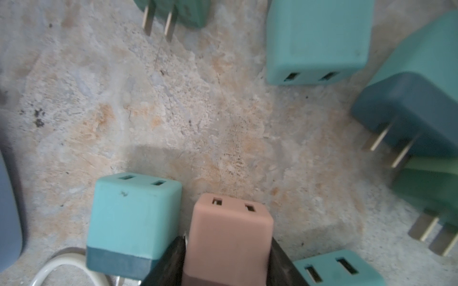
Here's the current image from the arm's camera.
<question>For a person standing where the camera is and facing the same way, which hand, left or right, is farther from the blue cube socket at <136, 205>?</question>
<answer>right</answer>
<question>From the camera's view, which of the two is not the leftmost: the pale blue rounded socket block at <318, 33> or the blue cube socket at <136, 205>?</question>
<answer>the pale blue rounded socket block</answer>
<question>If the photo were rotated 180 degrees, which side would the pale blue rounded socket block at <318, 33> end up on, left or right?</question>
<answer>left</answer>
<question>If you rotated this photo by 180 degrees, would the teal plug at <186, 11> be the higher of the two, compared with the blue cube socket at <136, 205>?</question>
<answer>no</answer>
